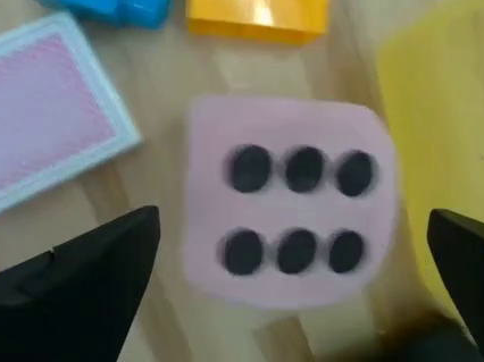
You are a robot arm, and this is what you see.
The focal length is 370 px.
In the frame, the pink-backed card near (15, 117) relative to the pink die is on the left.
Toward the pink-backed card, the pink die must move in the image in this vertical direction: up.
